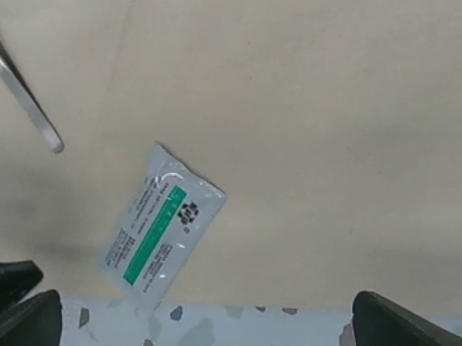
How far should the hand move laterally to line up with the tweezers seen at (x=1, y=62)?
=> Roughly 122 mm to the left.
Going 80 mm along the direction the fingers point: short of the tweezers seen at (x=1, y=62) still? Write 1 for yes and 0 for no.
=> 1
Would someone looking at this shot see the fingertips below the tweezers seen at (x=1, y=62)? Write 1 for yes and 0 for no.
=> 1.
